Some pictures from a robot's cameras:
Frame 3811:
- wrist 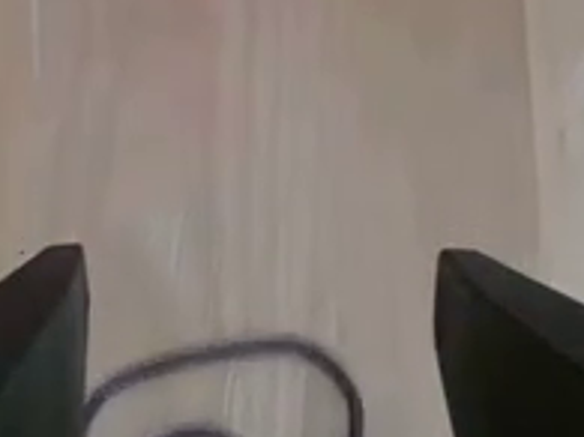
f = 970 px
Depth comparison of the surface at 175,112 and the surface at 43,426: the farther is the surface at 175,112.
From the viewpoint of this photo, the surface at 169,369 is 19.7 centimeters away.
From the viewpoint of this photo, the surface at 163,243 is 20.8 centimeters away.
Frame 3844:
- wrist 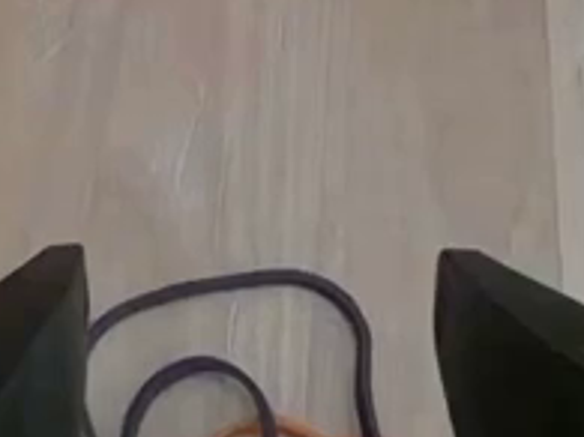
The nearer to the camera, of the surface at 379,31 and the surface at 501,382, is the surface at 501,382.
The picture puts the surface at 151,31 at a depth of 21.3 centimeters.
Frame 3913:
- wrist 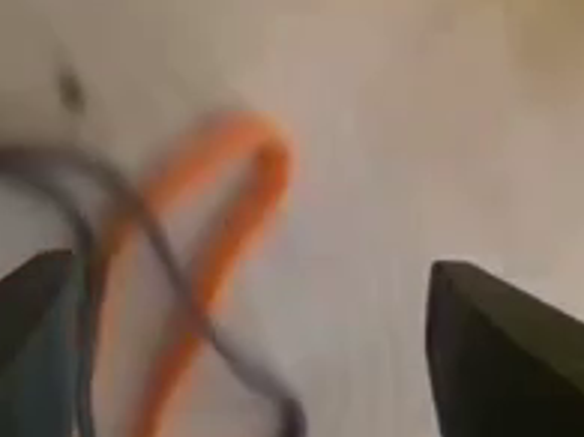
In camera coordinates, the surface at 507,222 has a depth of 16.9 centimeters.
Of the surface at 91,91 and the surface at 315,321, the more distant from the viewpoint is the surface at 315,321.
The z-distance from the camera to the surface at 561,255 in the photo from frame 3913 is 17.7 centimeters.
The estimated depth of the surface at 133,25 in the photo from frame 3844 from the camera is 21.3 centimeters.
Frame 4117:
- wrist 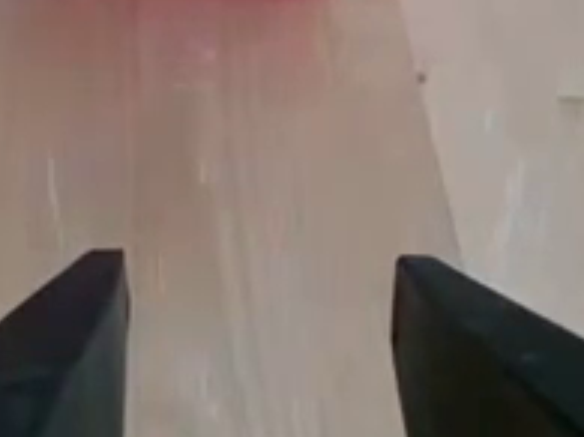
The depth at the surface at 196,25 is 32.5 centimeters.
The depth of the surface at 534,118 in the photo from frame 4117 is 32.7 centimeters.
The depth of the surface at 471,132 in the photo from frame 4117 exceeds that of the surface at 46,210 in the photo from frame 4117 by 4.8 centimeters.
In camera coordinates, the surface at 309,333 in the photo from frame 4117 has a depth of 26.5 centimeters.
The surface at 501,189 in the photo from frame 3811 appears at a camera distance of 21.6 centimeters.
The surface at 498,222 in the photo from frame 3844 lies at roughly 20.1 centimeters from the camera.
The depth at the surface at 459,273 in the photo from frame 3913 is 10.6 centimeters.
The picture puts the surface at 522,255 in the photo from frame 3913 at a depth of 17.3 centimeters.
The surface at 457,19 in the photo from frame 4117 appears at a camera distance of 35.0 centimeters.
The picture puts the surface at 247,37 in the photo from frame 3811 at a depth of 22.9 centimeters.
